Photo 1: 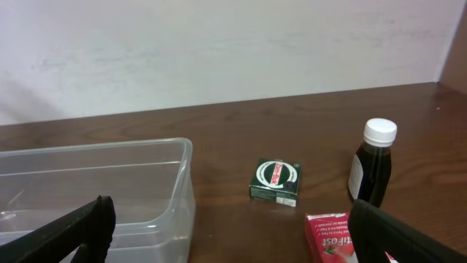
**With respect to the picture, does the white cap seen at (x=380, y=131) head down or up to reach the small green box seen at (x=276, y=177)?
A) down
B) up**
A

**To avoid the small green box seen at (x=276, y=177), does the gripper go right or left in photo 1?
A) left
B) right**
A

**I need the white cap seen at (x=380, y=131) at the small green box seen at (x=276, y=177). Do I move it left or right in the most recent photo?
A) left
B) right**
A

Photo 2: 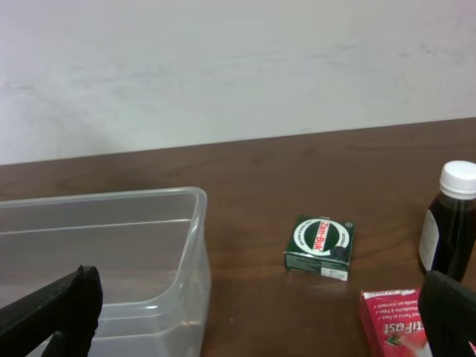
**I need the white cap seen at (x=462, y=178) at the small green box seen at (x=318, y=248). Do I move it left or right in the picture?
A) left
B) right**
A

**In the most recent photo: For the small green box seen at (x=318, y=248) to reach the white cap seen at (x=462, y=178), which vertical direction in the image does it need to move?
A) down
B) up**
B

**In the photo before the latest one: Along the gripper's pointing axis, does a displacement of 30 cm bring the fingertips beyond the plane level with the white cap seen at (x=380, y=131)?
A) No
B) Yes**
B

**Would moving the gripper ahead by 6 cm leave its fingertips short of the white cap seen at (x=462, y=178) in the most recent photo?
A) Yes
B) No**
A

